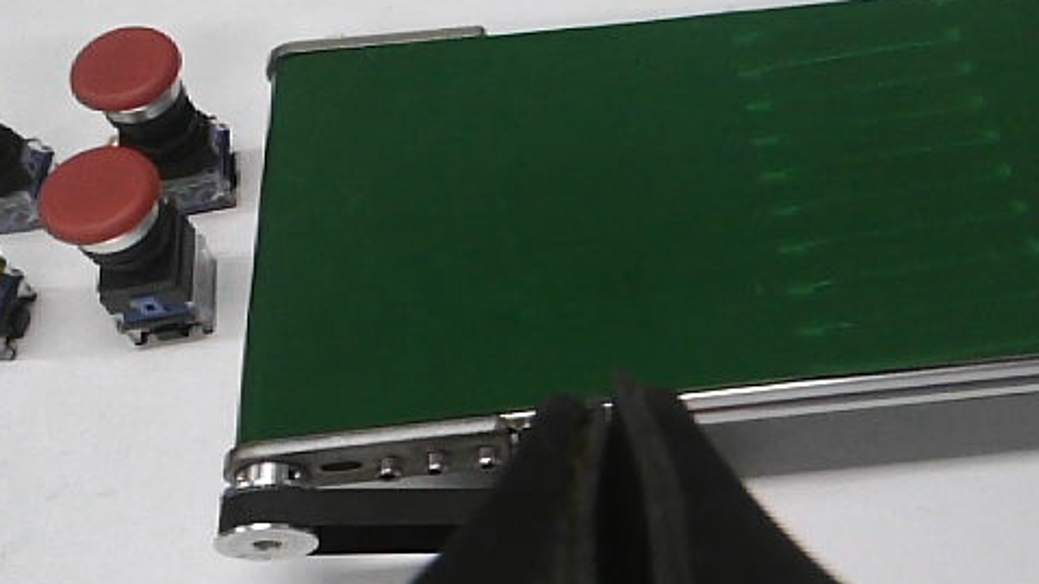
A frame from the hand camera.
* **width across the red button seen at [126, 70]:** 1.5 inches.
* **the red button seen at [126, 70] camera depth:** 14.9 inches.
